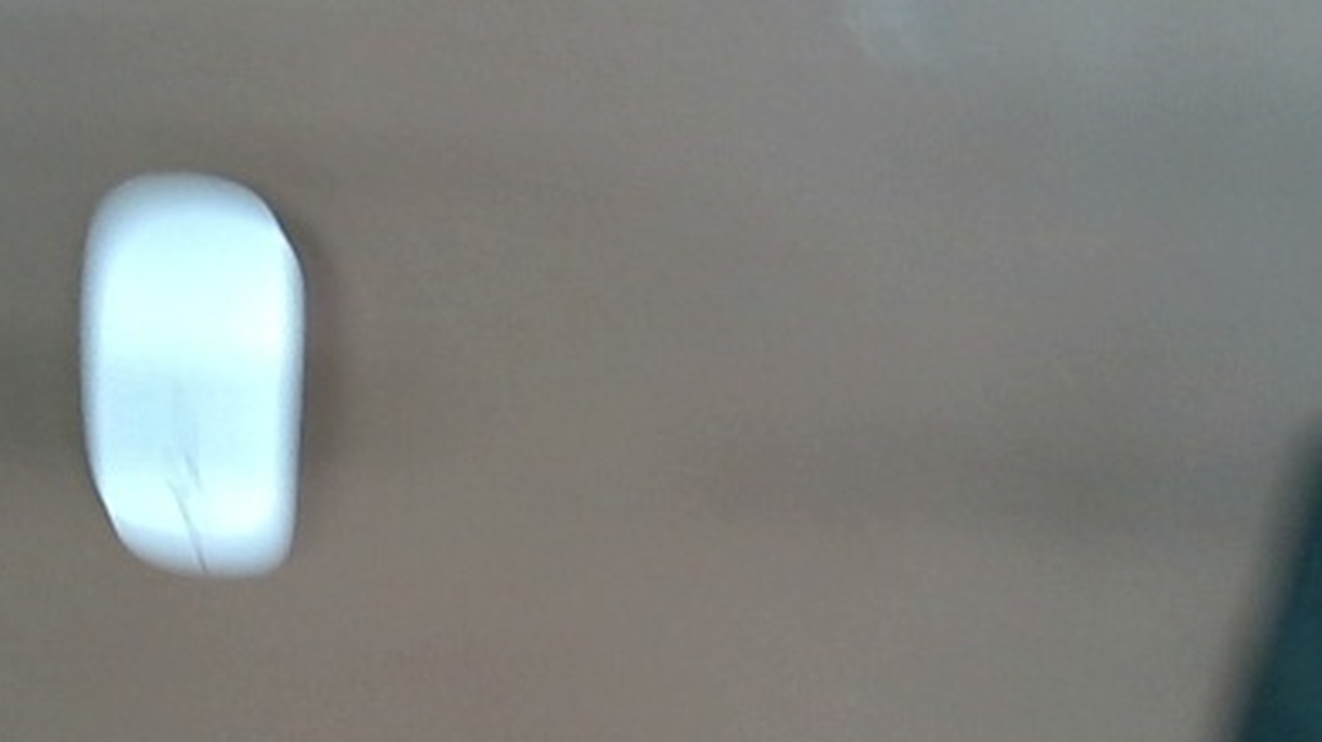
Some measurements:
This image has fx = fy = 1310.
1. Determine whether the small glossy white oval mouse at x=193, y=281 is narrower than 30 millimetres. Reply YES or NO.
NO
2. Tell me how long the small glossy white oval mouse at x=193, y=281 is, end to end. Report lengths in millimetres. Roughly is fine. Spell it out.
one hundred twenty-four millimetres
